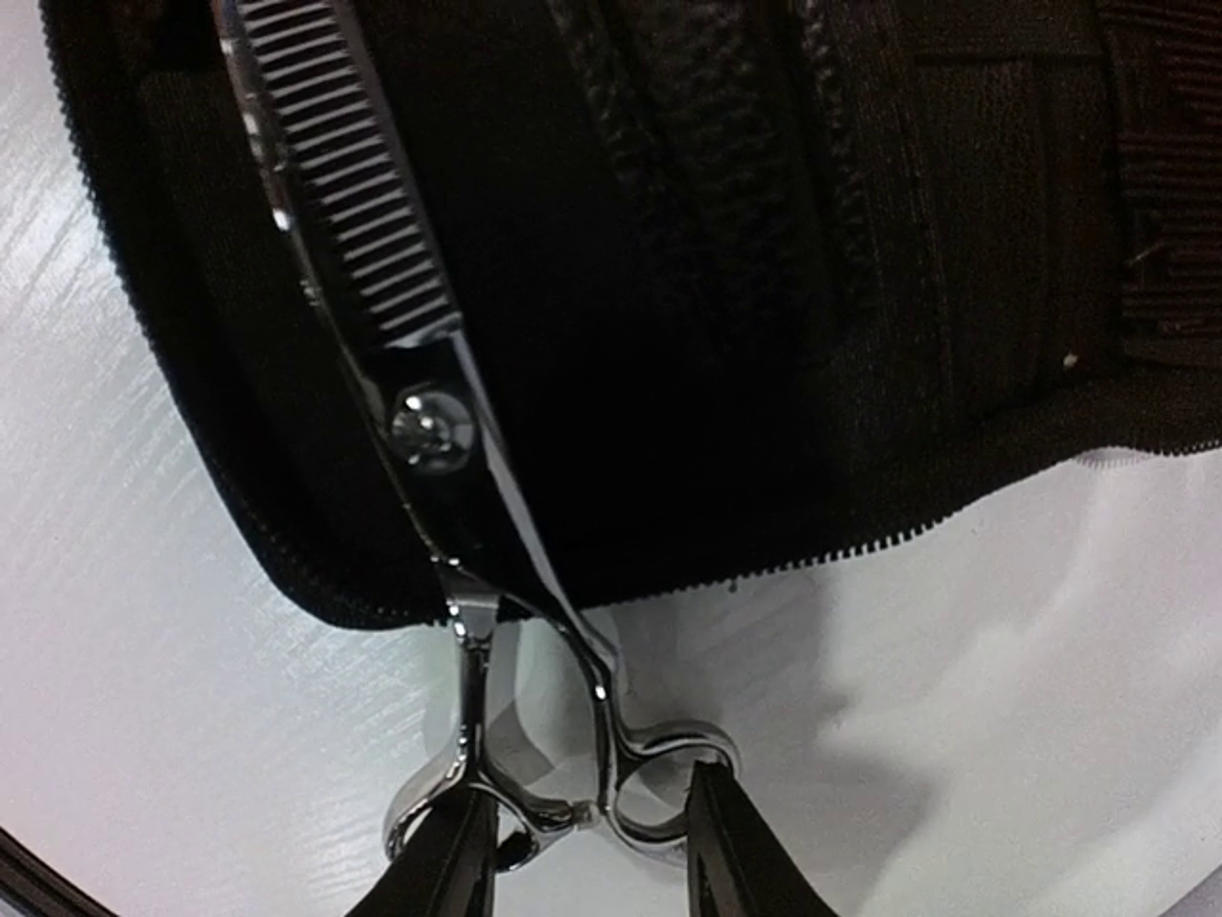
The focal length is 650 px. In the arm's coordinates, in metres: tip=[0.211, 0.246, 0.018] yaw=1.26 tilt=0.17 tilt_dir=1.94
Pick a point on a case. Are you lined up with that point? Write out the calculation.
Case: pixel (802, 285)
Where the gripper would land: (593, 774)
Offset right in the image ≈ 0.023 m
Offset up in the image ≈ 0.075 m
Image right, in the arm's axes = (cos(yaw), sin(yaw)) = (cos(1.26), sin(1.26)) = (0.306, 0.952)
Image up, in the arm's axes = (-sin(yaw), cos(yaw)) = (-0.952, 0.306)
Move = offset right * image right + offset up * image up = 0.023 * (0.306, 0.952) + 0.075 * (-0.952, 0.306) = (-0.064, 0.045) m
New position = tip + move = (0.211, 0.246) + (-0.064, 0.045) = (0.147, 0.291) m
Distance to move = sqrt((-0.064)^2 + 0.045^2) = 0.078 m
Lined up (within 0.02 m)? 0.078 >= 0.02, so no
